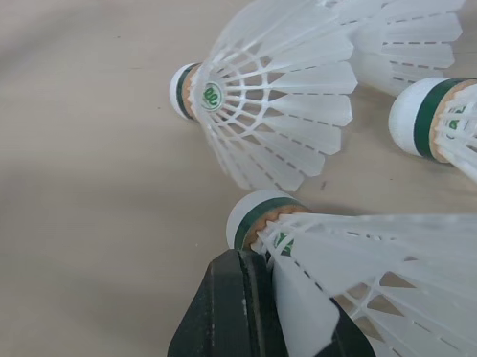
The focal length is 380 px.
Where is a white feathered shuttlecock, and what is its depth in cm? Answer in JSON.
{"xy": [268, 100], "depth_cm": 14.8}
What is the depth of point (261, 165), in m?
0.149
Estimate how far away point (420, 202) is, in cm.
12.4
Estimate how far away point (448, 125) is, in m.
0.121
